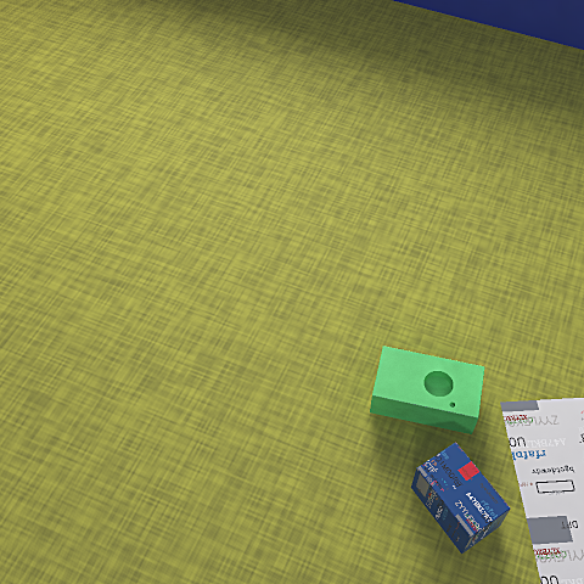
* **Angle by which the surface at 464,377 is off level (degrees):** 0°
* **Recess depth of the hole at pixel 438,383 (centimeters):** 1 cm
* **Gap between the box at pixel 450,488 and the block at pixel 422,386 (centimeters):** 4 cm
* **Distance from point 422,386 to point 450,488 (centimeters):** 12 cm
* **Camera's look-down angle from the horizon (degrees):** 54°
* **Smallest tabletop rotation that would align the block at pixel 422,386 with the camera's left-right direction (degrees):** 14°
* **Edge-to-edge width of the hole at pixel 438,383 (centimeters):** 3 cm
